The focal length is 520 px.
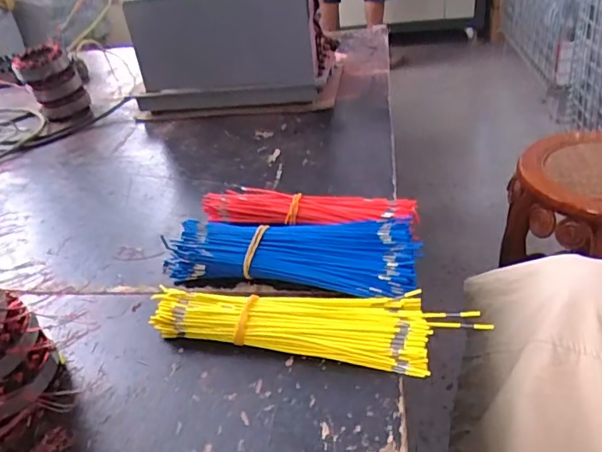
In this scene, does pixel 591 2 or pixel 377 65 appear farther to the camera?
pixel 591 2

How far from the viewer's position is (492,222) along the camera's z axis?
1466 millimetres

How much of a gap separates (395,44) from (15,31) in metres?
1.64

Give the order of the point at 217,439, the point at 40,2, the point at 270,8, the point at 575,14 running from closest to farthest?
the point at 217,439 < the point at 270,8 < the point at 575,14 < the point at 40,2

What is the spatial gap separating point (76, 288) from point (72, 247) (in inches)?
3.04

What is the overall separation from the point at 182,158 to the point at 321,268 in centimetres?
37.0

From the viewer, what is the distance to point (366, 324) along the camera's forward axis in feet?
1.41

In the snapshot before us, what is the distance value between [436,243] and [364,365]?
102.6 cm

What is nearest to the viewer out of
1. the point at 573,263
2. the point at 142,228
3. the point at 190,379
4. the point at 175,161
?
the point at 190,379

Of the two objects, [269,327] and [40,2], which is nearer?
[269,327]

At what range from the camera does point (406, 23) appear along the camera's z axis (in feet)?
8.26

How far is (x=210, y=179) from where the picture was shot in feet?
2.32

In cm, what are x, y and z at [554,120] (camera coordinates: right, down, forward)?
(92.5, -38.5, 187.4)

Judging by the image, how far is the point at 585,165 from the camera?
94.4cm

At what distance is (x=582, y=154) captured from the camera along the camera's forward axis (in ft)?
3.22

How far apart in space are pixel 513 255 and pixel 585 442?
63.6 centimetres

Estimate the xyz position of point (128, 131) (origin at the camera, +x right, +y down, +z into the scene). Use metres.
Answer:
(-0.295, -0.162, 0.900)

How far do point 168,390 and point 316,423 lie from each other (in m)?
0.13

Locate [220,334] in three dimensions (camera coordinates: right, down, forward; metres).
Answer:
(-0.068, 0.092, 0.448)

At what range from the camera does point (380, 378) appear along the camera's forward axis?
409 mm

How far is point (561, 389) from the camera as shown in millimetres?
437

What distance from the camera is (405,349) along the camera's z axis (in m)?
0.41

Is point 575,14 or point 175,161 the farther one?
point 575,14
